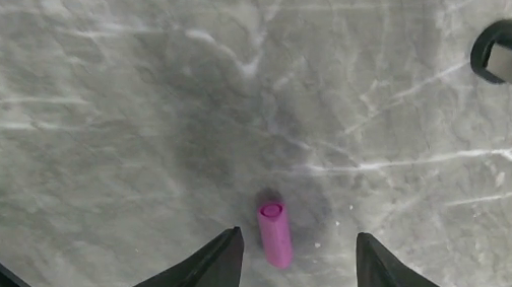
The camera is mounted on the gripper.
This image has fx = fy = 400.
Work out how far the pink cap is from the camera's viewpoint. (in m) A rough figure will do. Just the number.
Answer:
0.17
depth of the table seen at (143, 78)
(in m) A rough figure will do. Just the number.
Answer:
0.13
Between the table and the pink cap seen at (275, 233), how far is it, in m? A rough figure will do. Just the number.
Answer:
0.08
